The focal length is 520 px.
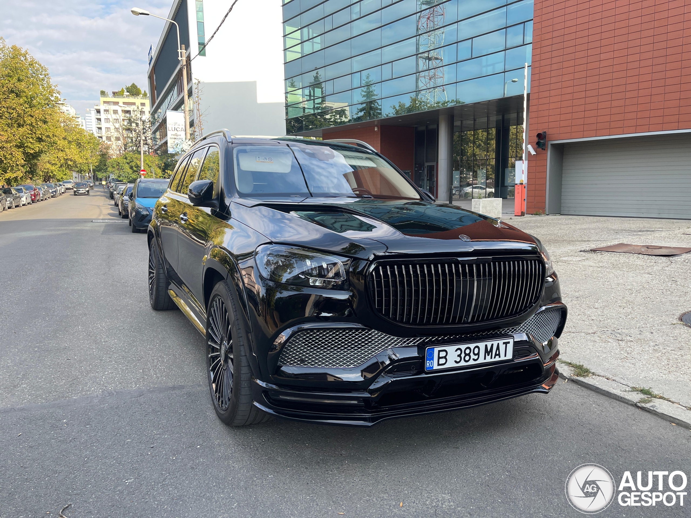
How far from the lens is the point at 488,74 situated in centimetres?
2391

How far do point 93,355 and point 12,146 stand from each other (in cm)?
3758

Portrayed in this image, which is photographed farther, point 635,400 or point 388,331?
point 635,400

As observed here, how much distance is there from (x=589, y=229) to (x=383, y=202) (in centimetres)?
1242

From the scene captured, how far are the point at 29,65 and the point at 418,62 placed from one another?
102 ft

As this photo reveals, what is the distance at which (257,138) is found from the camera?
4336 mm

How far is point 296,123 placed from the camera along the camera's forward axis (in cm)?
3812

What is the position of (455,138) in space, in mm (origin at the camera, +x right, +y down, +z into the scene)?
(7022, -7713, 33031)

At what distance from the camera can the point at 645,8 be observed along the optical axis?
1755 centimetres

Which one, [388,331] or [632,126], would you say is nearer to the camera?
[388,331]

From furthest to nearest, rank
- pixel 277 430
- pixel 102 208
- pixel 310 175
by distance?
pixel 102 208
pixel 310 175
pixel 277 430

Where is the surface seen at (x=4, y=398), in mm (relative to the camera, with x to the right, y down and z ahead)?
(-2406, 985, 3639)

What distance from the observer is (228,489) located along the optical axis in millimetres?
2545

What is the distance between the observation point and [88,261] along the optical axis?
33.9ft

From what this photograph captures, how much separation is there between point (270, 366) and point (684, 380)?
10.7 feet

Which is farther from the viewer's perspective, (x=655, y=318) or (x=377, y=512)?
(x=655, y=318)

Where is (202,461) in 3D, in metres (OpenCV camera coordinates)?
(-0.78, 1.10, 2.80)

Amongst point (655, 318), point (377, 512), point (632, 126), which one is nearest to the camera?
point (377, 512)

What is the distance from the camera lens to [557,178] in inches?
839

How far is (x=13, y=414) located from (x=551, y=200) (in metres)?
21.1

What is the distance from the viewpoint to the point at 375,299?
8.33 feet

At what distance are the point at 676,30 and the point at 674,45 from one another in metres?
0.49

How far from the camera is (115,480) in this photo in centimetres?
261
